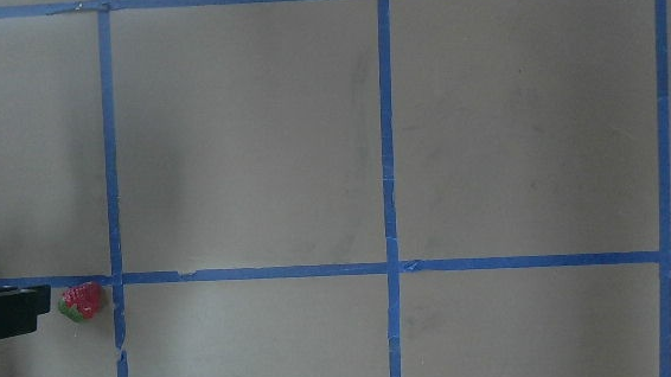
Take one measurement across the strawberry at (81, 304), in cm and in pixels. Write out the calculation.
True size ≈ 2.9 cm
Edges: (76, 286), (86, 319)
Apparent size = √((86 - 76)² + (319 - 286)²) = 34 px
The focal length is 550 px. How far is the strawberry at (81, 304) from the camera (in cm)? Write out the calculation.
Depth = focal length × true size / apparent size = 550 × 2.9 / 34 = 46.9 cm
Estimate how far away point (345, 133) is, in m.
0.476
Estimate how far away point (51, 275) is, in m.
0.487
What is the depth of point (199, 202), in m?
0.481
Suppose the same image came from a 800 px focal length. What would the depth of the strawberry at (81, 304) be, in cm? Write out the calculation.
Depth = focal length × true size / apparent size = 800 × 2.9 / 34 = 68.2 cm
